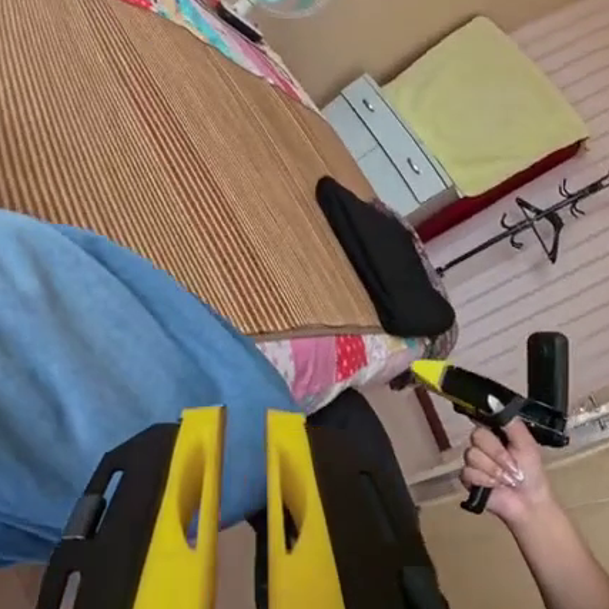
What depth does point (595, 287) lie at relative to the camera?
2175mm

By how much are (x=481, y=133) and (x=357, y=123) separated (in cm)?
70.7

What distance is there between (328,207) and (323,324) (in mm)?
409

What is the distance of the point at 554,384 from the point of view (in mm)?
381

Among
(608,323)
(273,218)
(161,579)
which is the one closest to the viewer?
(161,579)

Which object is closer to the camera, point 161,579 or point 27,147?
point 161,579

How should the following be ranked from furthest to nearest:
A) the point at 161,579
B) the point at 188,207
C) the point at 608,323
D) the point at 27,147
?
the point at 608,323 → the point at 188,207 → the point at 27,147 → the point at 161,579

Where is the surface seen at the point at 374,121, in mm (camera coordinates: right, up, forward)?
(422, 1088, 2339)

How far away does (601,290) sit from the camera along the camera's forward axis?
7.080ft

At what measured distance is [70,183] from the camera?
0.314 m

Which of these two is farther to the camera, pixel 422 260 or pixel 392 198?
pixel 392 198

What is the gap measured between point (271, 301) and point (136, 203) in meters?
0.187

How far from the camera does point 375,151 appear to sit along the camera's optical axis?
235.0cm

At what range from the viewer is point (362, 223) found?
2.907 ft

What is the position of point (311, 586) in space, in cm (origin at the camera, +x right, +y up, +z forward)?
(0.3, -5.1, 6.2)

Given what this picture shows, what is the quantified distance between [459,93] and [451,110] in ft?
0.414

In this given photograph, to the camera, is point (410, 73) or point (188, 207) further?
point (410, 73)

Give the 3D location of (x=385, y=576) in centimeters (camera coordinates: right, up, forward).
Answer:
(1.8, -5.1, 6.6)

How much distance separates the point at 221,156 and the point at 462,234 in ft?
7.436

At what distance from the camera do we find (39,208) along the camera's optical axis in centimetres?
27.0

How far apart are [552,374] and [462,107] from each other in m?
2.305

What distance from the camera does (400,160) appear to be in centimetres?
229.3

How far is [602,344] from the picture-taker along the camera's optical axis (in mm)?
2146
